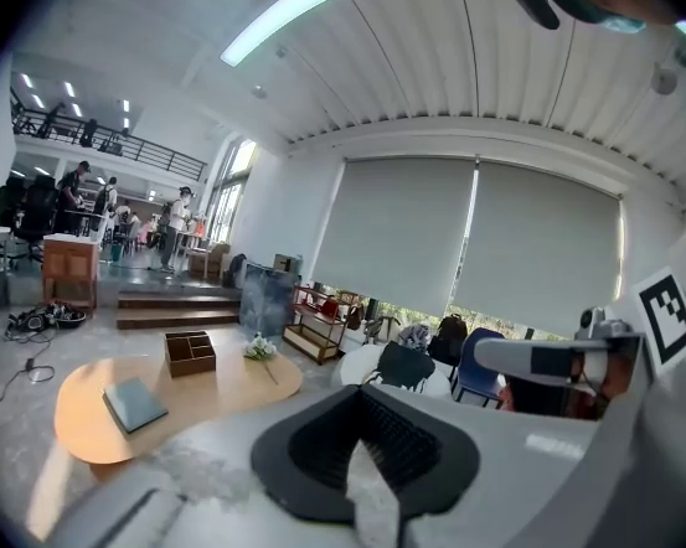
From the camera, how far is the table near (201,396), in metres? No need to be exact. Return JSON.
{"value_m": 0.5}
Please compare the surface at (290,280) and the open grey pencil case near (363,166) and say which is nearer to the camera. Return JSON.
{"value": null}
